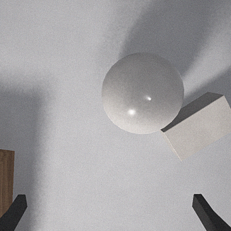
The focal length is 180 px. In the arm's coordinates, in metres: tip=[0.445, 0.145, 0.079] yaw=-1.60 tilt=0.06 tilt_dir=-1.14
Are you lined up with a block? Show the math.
Block: pixel (199, 125)
Spot straight below the gripper: (103, 145)
Offset right in the picture ≈ 0.089 m
Offset up in the picture ≈ 0.029 m
Picture right, in the arm's axes = (cos(yaw), sin(yaw)) = (cos(-1.60), sin(-1.60)) = (-0.029, -1.000)
Picture up, in the arm's axes = (-sin(yaw), cos(yaw)) = (1.000, -0.029)
Move = offset right · picture right + offset up · picture up = 0.089 · (-0.029, -1.000) + 0.029 · (1.000, -0.029) = (0.026, -0.090) m
New position = tip + move = (0.445, 0.145) + (0.026, -0.090) = (0.471, 0.055) m
Distance to move = √(0.026² + (-0.090)²) = 0.094 m
Lined up (within 0.02 m)? 0.094 ≥ 0.02, so no
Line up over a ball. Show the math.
Ball: pixel (142, 93)
Spot straight below the gripper: (103, 145)
Offset right in the picture ≈ 0.025 m
Offset up in the picture ≈ 0.065 m
Picture right, in the arm's axes = (cos(yaw), sin(yaw)) = (cos(-1.60), sin(-1.60)) = (-0.029, -1.000)
Picture up, in the arm's axes = (-sin(yaw), cos(yaw)) = (1.000, -0.029)
Move = offset right · picture right + offset up · picture up = 0.025 · (-0.029, -1.000) + 0.065 · (1.000, -0.029) = (0.064, -0.027) m
New position = tip + move = (0.445, 0.145) + (0.064, -0.027) = (0.509, 0.118) m
Distance to move = √(0.064² + (-0.027)²) = 0.069 m
Already lined up (within 0.02 m)? 0.069 ≥ 0.02, so no
